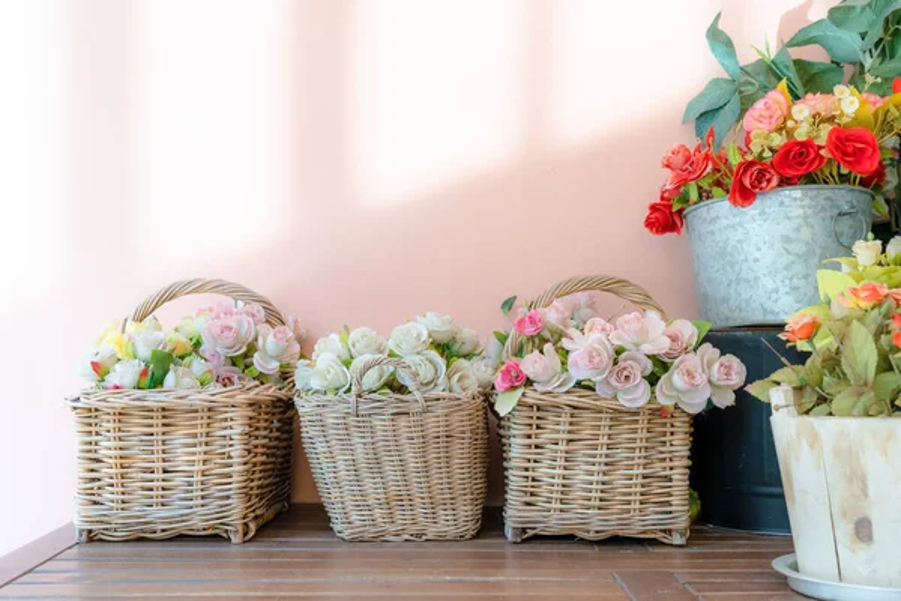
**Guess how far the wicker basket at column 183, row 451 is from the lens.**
1.42 m.

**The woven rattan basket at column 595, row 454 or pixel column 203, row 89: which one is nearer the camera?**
The woven rattan basket at column 595, row 454.

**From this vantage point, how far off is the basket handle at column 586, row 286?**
1.55 m.

